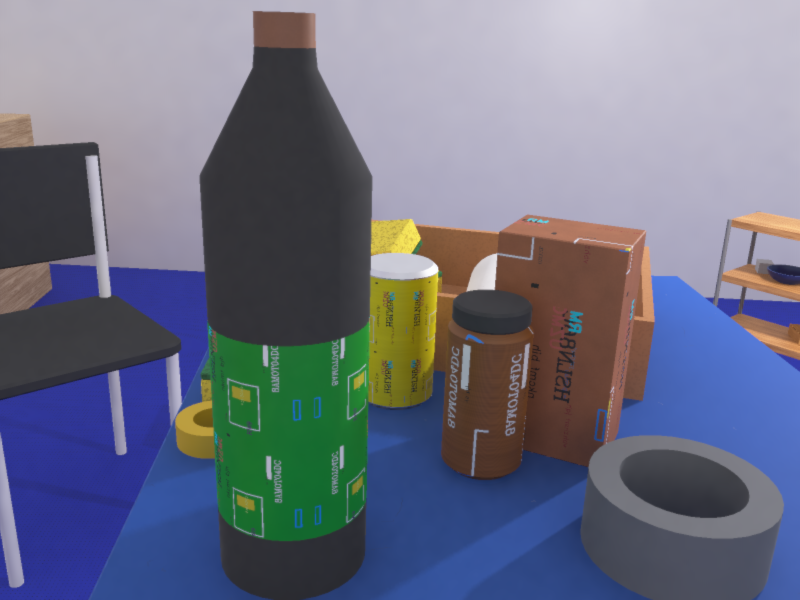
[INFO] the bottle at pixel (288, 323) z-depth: 377 millimeters
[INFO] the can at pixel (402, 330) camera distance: 625 millimeters
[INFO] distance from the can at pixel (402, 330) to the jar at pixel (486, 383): 121 millimeters
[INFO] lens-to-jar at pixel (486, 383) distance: 523 millimeters
